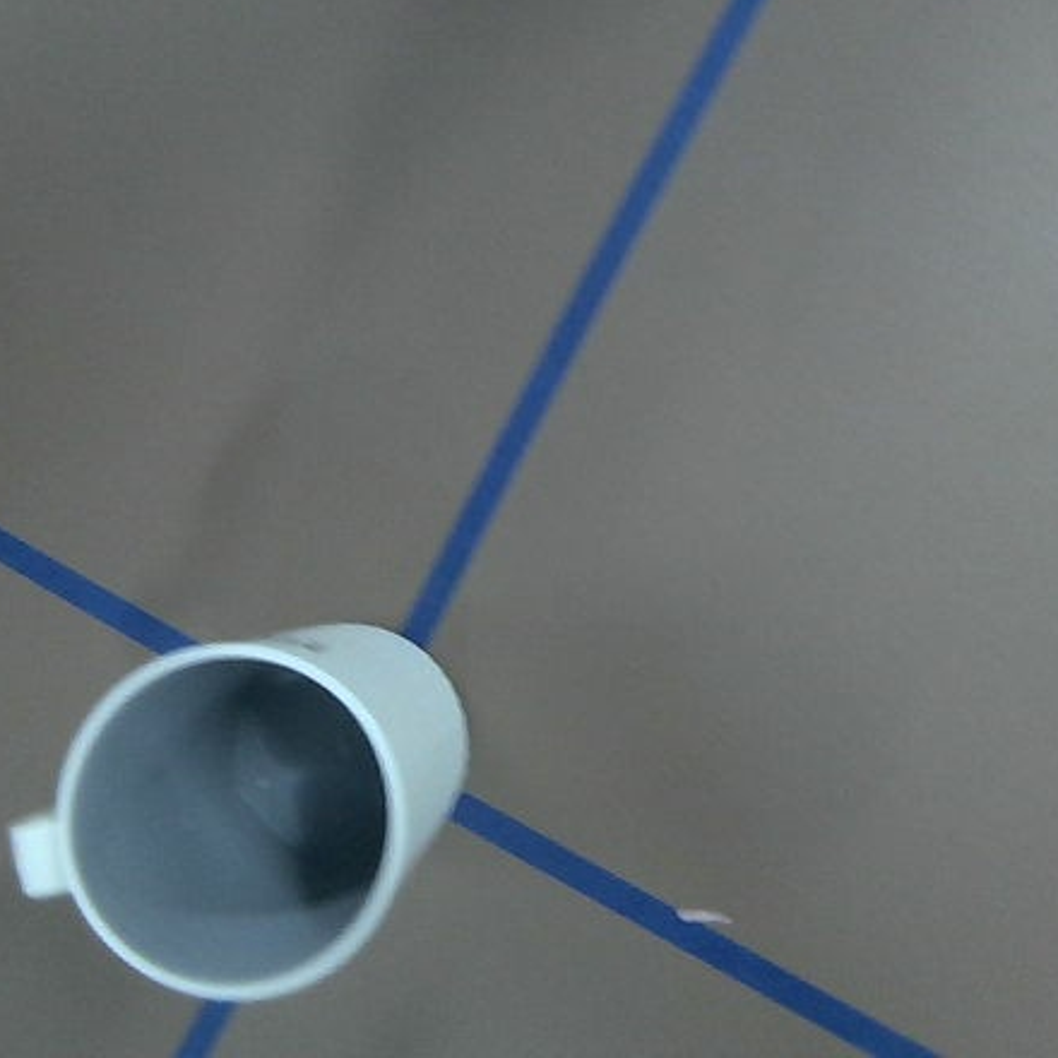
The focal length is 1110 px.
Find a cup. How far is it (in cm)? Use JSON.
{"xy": [256, 787], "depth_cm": 34.5}
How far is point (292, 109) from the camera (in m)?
0.363
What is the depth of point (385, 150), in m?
0.359
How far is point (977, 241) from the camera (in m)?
0.336
